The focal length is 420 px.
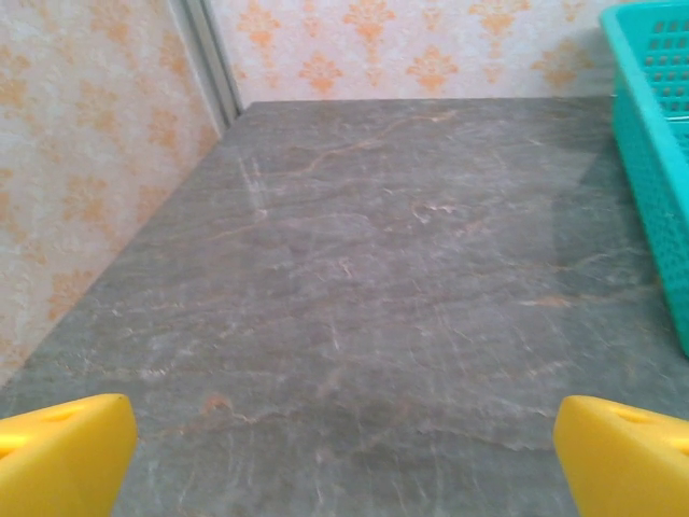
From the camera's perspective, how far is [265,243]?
379 millimetres

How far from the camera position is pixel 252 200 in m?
0.429

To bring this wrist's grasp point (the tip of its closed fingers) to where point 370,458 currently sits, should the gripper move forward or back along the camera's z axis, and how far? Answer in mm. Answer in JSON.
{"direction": "forward", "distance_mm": 142}

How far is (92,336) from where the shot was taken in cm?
33.1

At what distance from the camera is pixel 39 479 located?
67 millimetres

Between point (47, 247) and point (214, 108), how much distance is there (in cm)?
30.3

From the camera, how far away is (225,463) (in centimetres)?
24.5

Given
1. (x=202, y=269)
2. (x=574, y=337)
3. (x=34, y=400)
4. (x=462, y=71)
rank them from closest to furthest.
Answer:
(x=574, y=337) → (x=34, y=400) → (x=202, y=269) → (x=462, y=71)

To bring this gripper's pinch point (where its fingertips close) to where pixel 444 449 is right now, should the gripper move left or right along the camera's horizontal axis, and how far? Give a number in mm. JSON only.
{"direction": "right", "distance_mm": 57}

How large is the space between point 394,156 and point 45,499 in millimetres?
420

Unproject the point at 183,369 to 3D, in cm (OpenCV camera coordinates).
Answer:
(-10.9, 7.8, 29.6)

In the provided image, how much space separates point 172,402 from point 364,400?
0.128 meters

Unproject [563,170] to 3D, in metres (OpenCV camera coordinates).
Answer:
(0.207, -0.082, 0.387)

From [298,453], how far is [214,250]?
0.205 m

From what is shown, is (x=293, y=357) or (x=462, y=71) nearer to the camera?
(x=293, y=357)

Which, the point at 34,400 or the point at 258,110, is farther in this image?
the point at 258,110

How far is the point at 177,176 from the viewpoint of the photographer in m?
0.539

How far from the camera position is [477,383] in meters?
0.256

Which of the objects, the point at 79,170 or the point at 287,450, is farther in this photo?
the point at 79,170

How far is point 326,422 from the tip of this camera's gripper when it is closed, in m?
0.173

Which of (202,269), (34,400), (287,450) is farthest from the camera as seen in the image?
(202,269)

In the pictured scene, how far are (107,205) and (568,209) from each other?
44.4 centimetres

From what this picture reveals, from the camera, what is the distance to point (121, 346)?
0.320 m

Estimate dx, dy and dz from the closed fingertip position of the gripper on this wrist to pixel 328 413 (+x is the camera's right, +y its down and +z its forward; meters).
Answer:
(-0.008, 0.059, 0.164)

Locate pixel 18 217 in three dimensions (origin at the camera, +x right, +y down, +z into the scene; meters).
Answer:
(-0.272, -0.036, 0.356)

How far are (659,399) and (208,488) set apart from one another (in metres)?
0.258

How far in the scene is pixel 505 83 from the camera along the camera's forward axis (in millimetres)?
492
